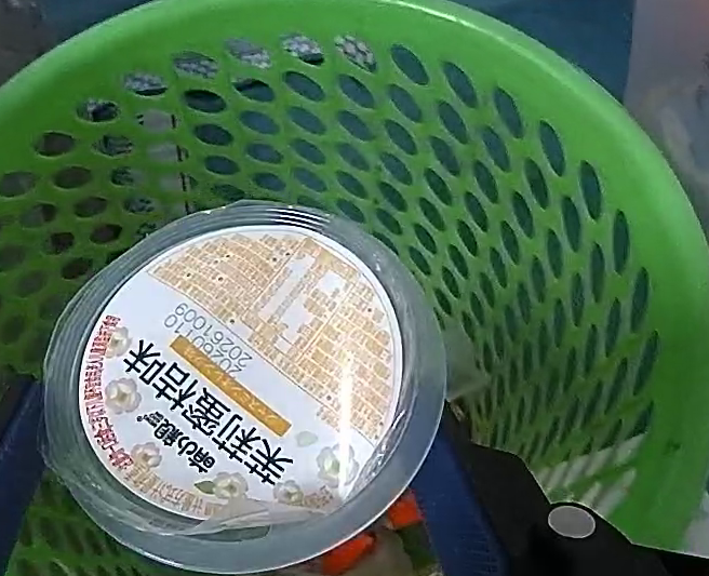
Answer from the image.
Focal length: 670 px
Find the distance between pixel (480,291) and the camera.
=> The depth is 33 centimeters.
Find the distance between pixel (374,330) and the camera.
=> The depth is 12 centimeters.
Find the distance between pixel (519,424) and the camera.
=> The depth is 31 centimeters.
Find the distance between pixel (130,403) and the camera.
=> The depth is 11 centimeters.
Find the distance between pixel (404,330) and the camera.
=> The depth is 12 centimeters.
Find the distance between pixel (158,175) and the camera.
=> The depth is 29 centimeters.
